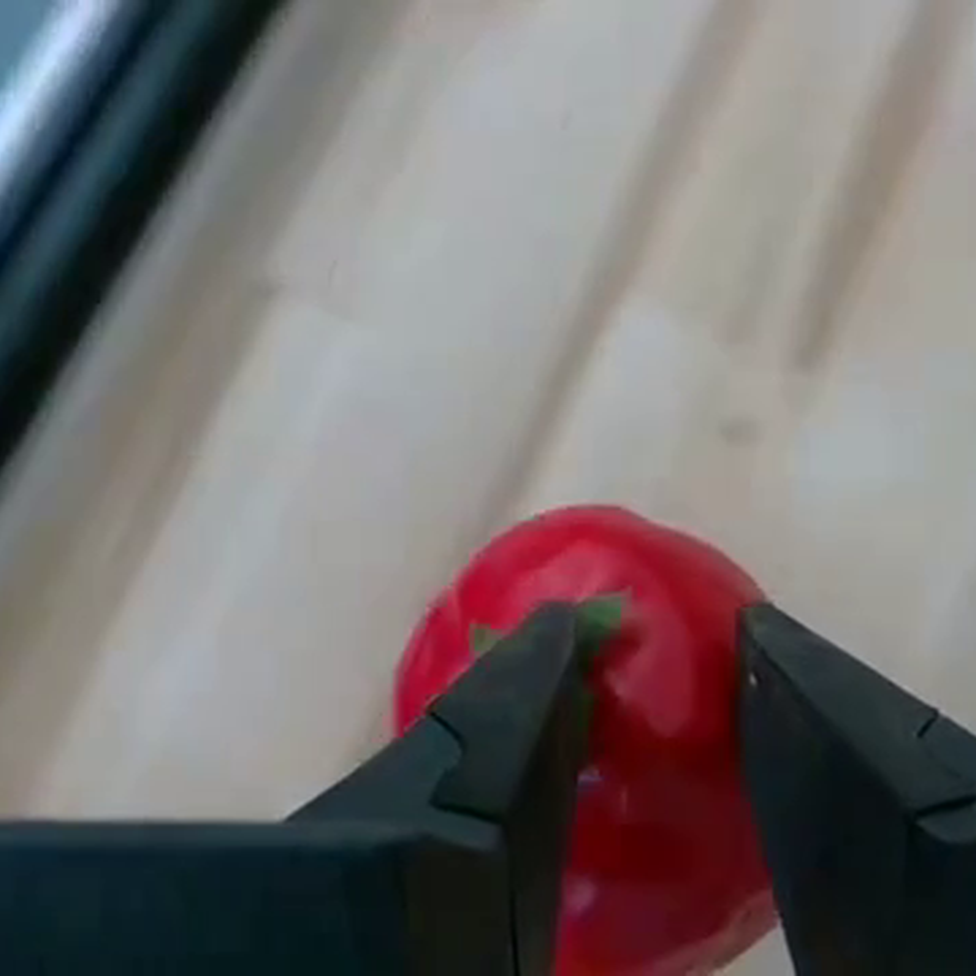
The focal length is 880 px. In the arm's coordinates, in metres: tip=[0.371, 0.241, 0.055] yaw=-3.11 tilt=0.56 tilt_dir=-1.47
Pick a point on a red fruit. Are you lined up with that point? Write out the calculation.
Red fruit: at (665, 904)
Going straight down, the gripper lands at: (664, 648)
Error right in the picture ≈ -0.001 m
Error up in the picture ≈ -0.028 m
Picture right, in the arm's axes = (cos(yaw), sin(yaw)) = (cos(-3.11), sin(-3.11)) = (-1.000, -0.032)
Picture up, in the arm's axes = (-sin(yaw), cos(yaw)) = (0.032, -1.000)
Move = error right × picture right + error up × picture up = -0.001 × (-1.000, -0.032) + (-0.028) × (0.032, -1.000) = (0.000, 0.028) m
Target = tip + move = (0.371, 0.241) + (0.000, 0.028) = (0.371, 0.269) m
Distance to move = √(0.000² + 0.028²) = 0.028 m
Lined up (within 0.02 m)? 0.028 ≥ 0.02, so no
